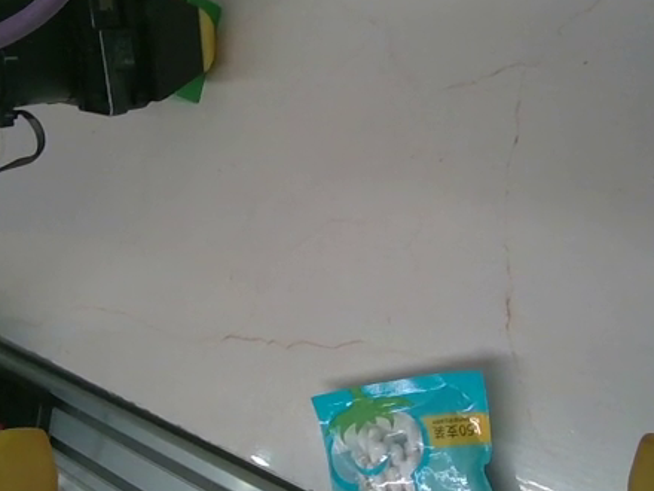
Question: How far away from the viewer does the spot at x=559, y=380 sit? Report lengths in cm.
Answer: 24.2cm.

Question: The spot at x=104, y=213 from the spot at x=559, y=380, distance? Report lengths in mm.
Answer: 330mm.

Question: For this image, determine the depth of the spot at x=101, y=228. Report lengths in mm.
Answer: 430mm.

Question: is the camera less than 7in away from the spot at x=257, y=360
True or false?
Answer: False.

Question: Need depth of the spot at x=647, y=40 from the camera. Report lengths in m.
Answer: 0.234m.

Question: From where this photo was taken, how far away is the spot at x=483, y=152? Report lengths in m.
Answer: 0.269m.

